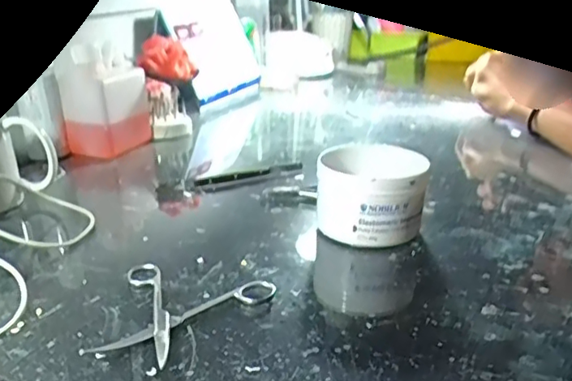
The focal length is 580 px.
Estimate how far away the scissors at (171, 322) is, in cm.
39.4
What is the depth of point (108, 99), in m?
0.67
